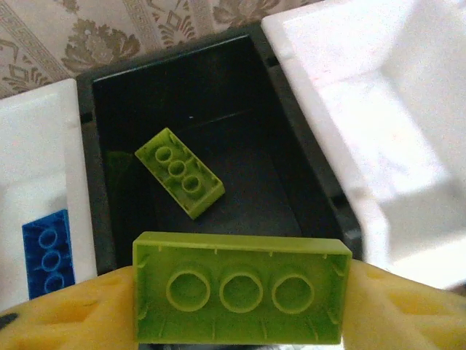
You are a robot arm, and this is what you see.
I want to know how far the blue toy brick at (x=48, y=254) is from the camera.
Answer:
approximately 189 mm
